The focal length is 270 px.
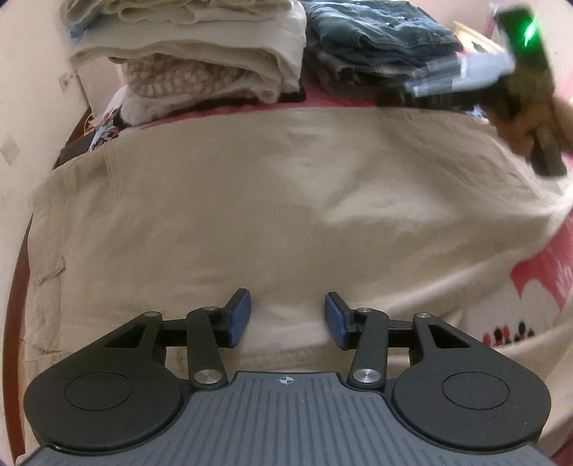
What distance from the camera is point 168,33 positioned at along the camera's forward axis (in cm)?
15.8

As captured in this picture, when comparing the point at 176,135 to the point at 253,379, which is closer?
the point at 253,379

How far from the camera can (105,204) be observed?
16.9cm

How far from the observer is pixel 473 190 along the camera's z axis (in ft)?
0.715

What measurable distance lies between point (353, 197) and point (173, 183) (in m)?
0.131

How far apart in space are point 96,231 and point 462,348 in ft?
0.705

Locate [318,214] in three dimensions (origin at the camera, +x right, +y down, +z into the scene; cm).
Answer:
(2.1, -1.5, 17.8)

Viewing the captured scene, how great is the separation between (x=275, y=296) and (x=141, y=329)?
82mm

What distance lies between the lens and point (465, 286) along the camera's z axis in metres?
0.161

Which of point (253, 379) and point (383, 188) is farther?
point (383, 188)

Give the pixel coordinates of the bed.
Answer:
(537, 272)

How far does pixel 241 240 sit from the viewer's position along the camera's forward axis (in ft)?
0.528

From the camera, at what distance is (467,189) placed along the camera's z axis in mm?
217

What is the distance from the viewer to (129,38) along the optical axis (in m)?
0.147

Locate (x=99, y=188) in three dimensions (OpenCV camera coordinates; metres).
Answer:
(-0.155, -0.040, 0.180)

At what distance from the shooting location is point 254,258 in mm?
157

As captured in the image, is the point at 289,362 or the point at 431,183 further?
the point at 431,183

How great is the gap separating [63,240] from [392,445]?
0.785ft
